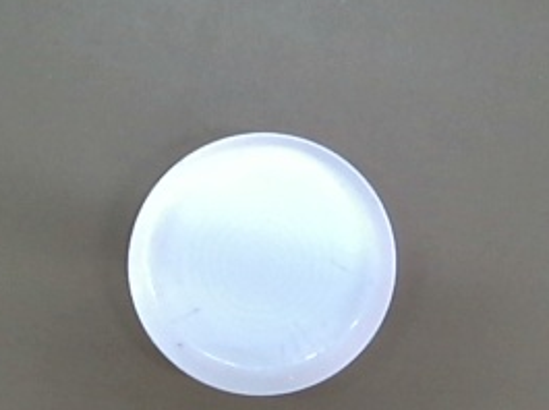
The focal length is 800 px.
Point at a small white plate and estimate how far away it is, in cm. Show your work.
Location: (262, 268)
Opposite edges: (127, 264), (396, 264)
Apparent span = 396 - 127 = 269 px
Physical span: about 18.7 cm
Distance from the camera = focal length * physical span / apparent span = 800 * 18.7 / 269 = 55.6 cm
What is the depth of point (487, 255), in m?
0.575
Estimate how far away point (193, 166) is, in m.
0.548
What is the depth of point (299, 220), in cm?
56.3
